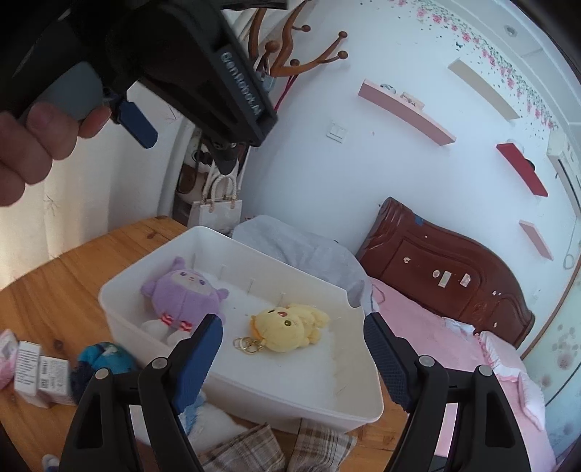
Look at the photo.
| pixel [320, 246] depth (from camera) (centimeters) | 82.7 |
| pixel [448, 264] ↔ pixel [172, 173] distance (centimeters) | 111.1 |
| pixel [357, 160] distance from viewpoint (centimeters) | 91.6 |
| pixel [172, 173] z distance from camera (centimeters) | 47.0 |
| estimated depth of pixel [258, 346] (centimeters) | 30.4 |
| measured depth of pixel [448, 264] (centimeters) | 86.7 |
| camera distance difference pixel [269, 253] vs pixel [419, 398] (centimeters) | 67.5 |
